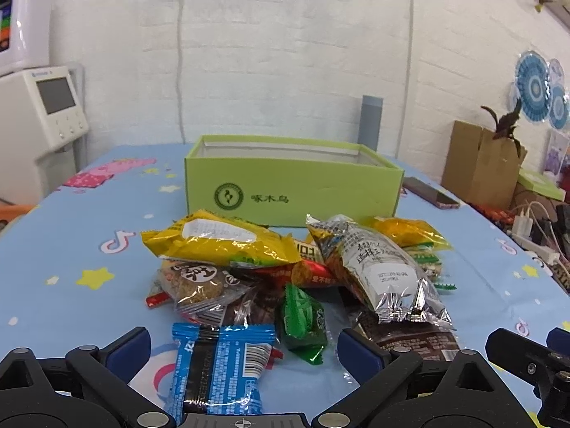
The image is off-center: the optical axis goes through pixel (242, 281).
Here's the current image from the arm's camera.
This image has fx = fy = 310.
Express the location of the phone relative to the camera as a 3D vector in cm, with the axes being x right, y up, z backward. 36.8, 15.5, -57.9
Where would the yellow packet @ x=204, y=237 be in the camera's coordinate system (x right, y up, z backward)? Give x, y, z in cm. -3.1, 1.6, -22.5
